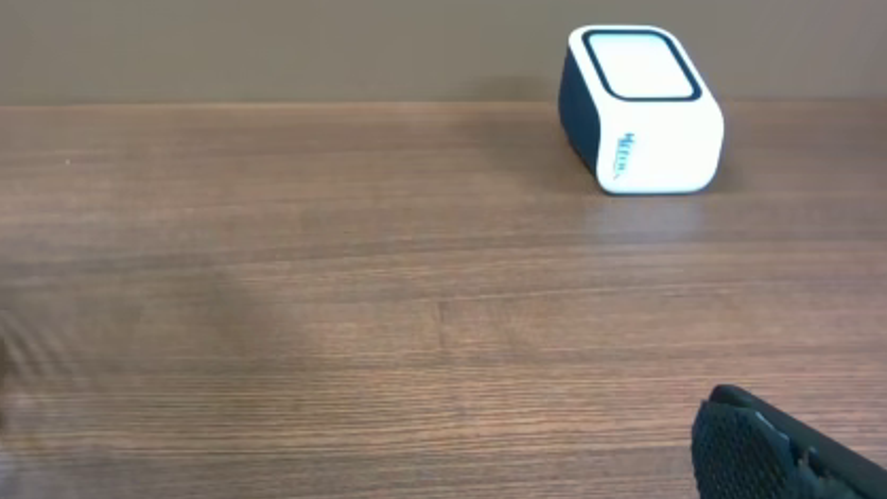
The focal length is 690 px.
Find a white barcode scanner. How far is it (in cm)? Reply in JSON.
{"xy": [644, 122], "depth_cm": 47.2}
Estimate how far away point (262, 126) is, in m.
0.589
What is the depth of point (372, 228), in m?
0.457
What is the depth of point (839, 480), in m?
0.071
